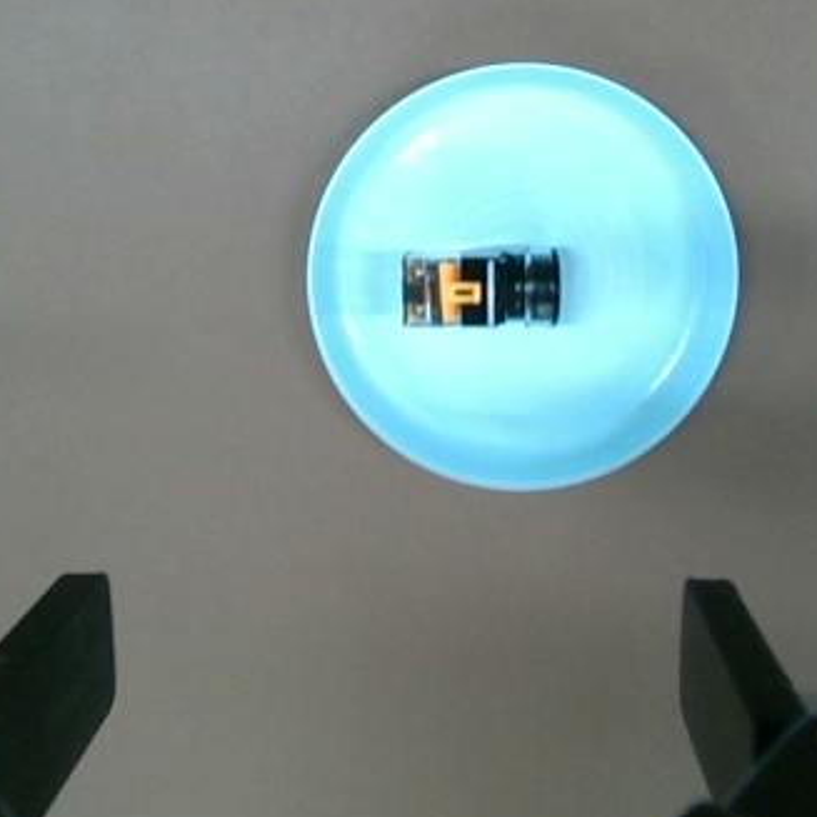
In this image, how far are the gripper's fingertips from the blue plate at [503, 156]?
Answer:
283 mm
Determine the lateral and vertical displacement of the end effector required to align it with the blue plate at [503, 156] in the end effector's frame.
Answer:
right: 30 mm, up: 87 mm
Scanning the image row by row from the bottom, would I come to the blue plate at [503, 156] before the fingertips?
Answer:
no
